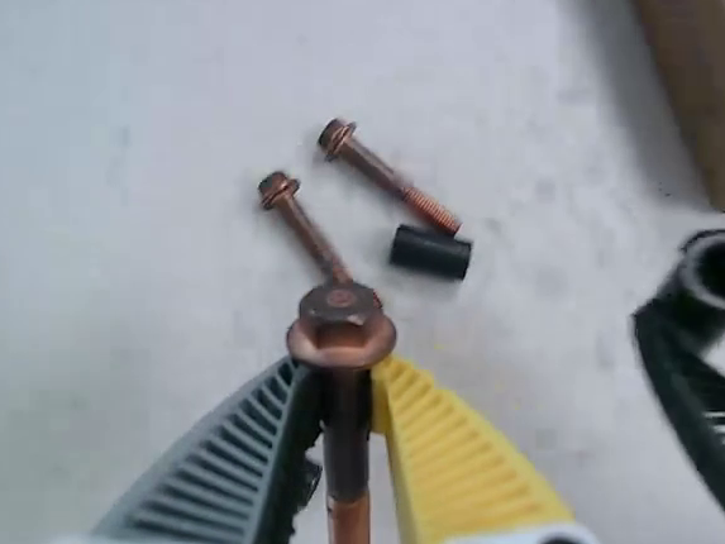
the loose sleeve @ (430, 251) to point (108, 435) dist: 15.9 centimetres
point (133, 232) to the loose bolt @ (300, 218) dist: 7.8 centimetres
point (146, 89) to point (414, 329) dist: 16.9 centimetres
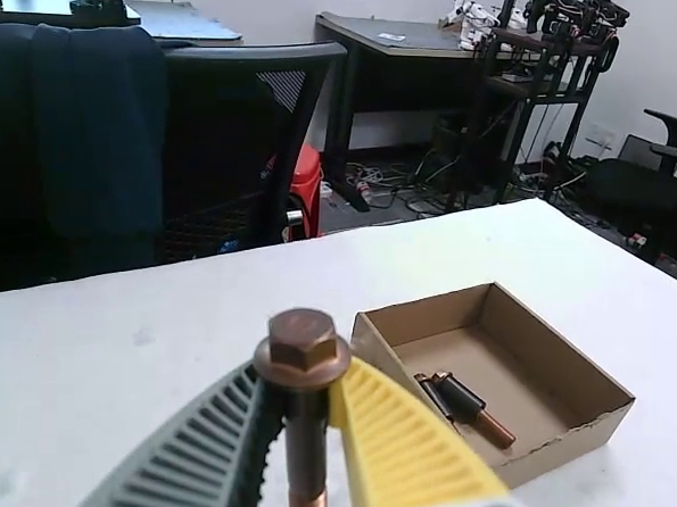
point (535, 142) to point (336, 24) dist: 131.2 centimetres
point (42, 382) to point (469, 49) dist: 253.0 centimetres
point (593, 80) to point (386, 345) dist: 271.1 centimetres
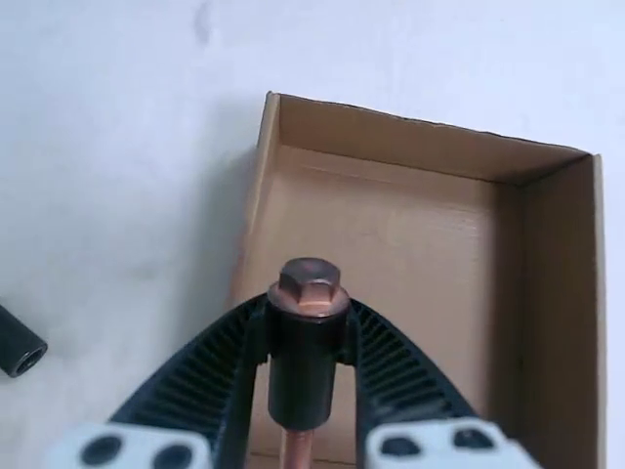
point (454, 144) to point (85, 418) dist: 20.7 centimetres
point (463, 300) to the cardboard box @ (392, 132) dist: 9.5 centimetres
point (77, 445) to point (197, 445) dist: 1.9 centimetres
